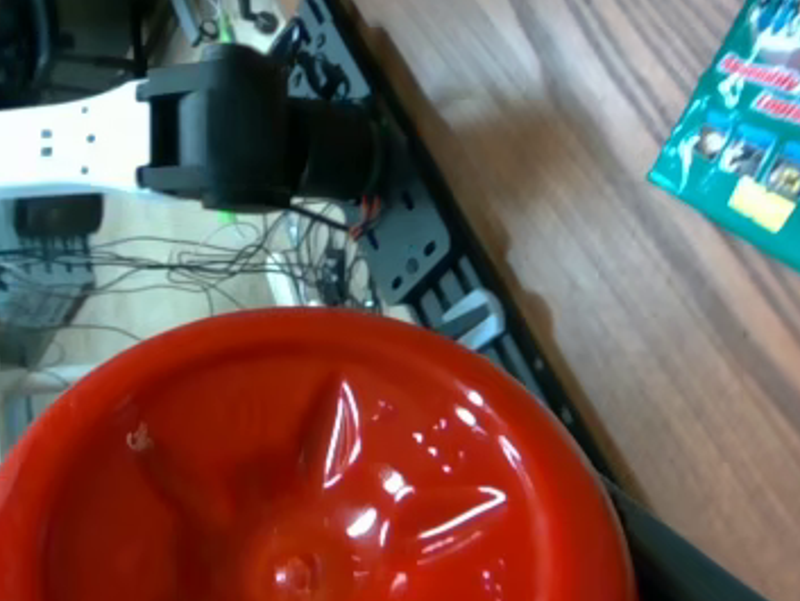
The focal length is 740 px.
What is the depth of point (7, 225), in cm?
298.0
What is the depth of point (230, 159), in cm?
37.5
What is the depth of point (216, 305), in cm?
217.2
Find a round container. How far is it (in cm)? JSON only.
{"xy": [295, 470], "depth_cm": 8.1}
